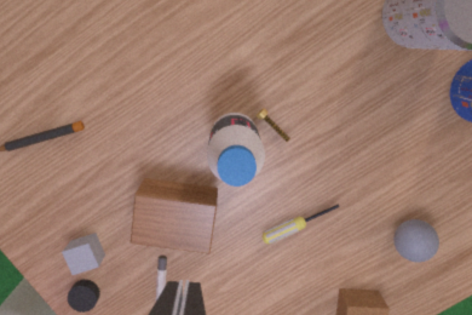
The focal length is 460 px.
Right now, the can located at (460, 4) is 29.4 centimetres from the gripper tips.
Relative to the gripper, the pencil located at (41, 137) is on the left.
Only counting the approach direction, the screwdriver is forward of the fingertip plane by 32.9 centimetres.
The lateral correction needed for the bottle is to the right.
